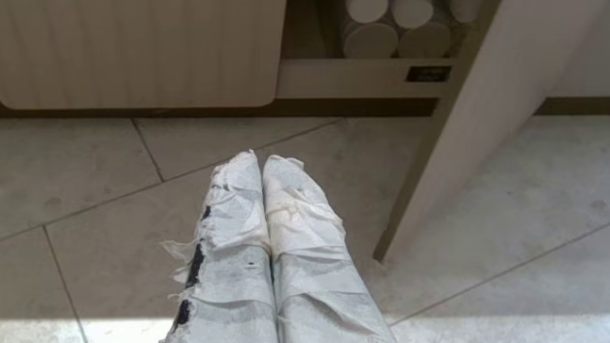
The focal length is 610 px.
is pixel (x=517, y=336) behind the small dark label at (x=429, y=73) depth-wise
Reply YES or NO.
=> NO
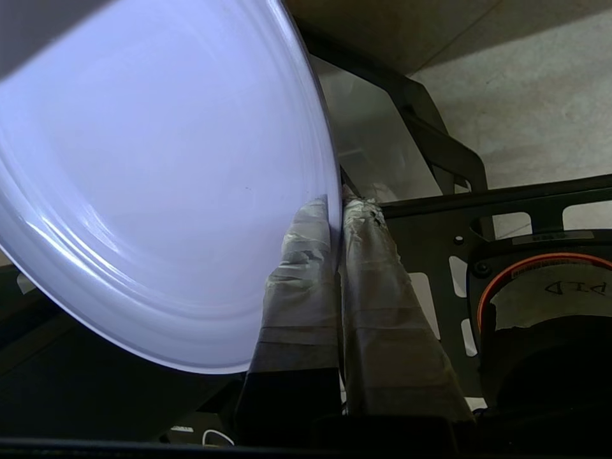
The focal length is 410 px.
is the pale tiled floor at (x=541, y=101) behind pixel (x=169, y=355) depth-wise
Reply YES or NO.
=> YES
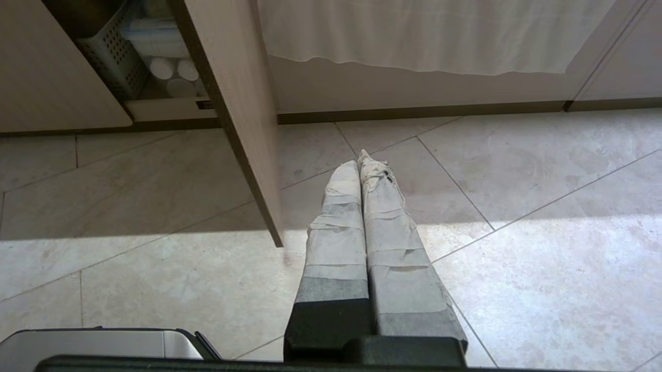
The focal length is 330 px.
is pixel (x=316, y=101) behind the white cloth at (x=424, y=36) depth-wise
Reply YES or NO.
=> YES
